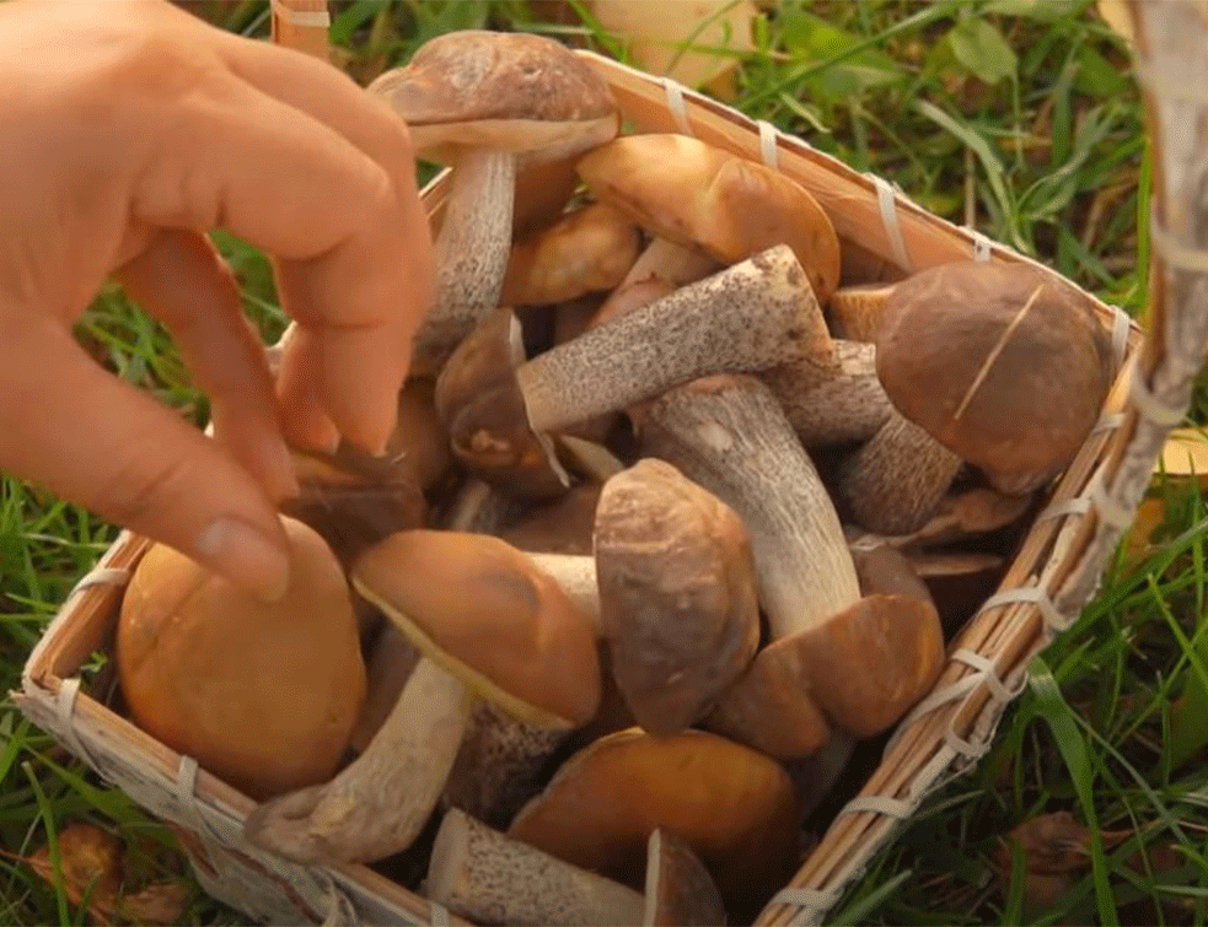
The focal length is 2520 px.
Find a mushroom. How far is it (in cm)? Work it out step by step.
Location: (621, 366)
Edge pixels: (447, 425), (812, 296)
Apparent size = sqrt((812 - 447)^2 + (425 - 296)^2) = 387 px
Actual size ≈ 10.6 cm
Depth = focal length * actual size / apparent size = 2520 * 10.6 / 387 = 69.0 cm
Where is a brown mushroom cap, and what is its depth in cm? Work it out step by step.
Location: (672, 801)
Edge pixels: (525, 806), (795, 820)
Apparent size = sqrt((795 - 525)^2 + (820 - 806)^2) = 270 px
Actual size ≈ 7.0 cm
Depth = focal length * actual size / apparent size = 2520 * 7.0 / 270 = 65.3 cm
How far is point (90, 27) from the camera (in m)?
0.535
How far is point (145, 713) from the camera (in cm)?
64.9
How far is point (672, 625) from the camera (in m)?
0.617
